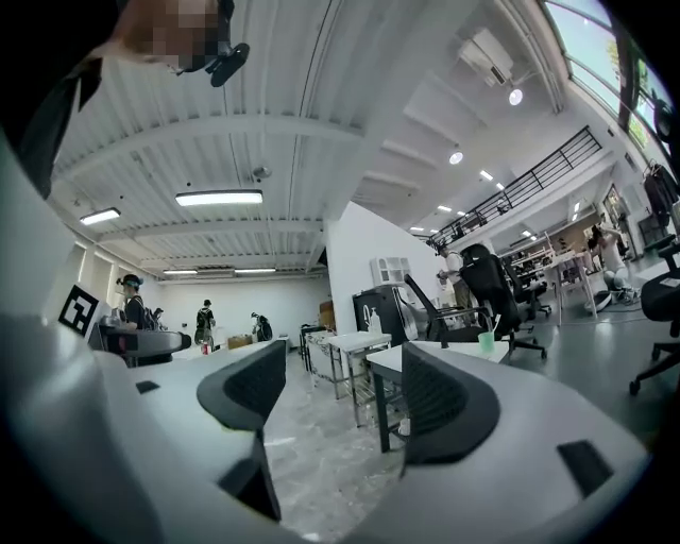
Input: How far does the point at [240, 150] sit from the point at [342, 244] in metres?
Output: About 1.95 m.
Input: How far does the point at [421, 157] sit from the point at [396, 286] in metres?
Output: About 6.00 m.
Input: How far does the point at [380, 404] sit from the point at [239, 147] in metres?
Output: About 2.66 m.
Input: What is the distance between the camera and the point at [421, 157] in metres?
Output: About 5.21 m.
